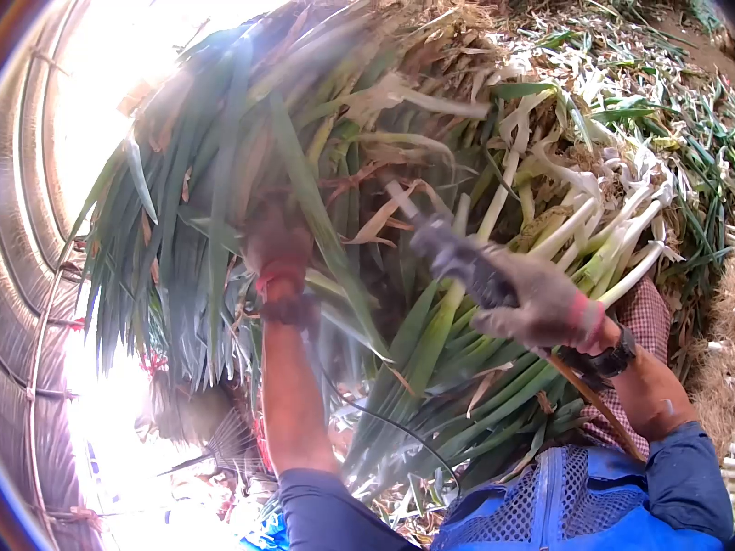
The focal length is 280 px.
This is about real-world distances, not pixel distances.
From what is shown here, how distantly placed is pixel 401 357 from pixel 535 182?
0.493 metres

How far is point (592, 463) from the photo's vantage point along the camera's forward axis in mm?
175

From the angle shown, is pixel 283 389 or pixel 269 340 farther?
pixel 269 340

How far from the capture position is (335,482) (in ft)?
0.779

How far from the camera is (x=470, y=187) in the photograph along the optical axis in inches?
21.28

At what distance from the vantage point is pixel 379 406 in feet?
1.456

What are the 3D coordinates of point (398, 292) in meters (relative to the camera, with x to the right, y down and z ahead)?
(0.062, 0.034, 0.566)

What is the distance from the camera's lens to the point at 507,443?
371 millimetres

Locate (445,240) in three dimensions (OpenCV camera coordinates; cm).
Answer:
(8.4, -3.9, 29.6)

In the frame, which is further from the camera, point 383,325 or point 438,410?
point 383,325

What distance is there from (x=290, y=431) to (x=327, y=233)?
0.902ft

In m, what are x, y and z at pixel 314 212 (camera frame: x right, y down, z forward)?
(-0.079, -0.093, 0.404)

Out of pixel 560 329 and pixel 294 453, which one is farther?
pixel 294 453

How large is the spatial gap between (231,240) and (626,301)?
0.706m

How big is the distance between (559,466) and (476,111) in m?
0.640

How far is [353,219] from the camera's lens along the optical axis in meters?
0.459

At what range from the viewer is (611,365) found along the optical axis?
188 millimetres

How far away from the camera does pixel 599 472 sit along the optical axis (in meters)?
0.163

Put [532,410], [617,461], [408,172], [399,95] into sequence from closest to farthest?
[617,461] < [532,410] < [399,95] < [408,172]

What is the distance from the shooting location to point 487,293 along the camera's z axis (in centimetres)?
26.6

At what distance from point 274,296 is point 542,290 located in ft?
0.979

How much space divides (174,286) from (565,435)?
63.9cm

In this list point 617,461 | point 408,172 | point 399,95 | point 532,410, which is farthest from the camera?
point 408,172
